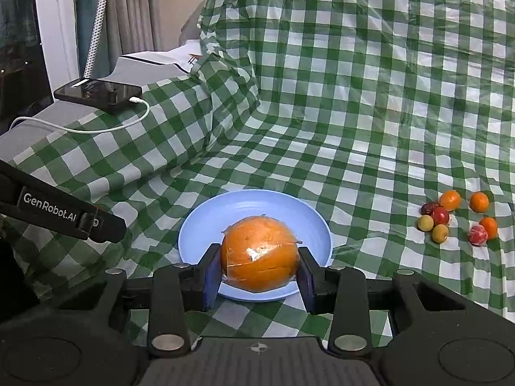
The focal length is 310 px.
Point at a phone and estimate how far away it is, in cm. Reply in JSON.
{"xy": [97, 94], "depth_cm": 42.9}
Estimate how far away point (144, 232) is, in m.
0.404
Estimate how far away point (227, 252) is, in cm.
12.8
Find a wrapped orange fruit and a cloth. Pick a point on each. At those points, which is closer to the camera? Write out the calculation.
Wrapped orange fruit: at (259, 261), depth ≈ 12.4 cm
Cloth: at (387, 69), depth ≈ 60.2 cm
Depths: 12.4 < 60.2
Closer: wrapped orange fruit
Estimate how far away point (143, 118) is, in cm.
44.7
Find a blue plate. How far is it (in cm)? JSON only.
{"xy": [201, 230], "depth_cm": 41.4}
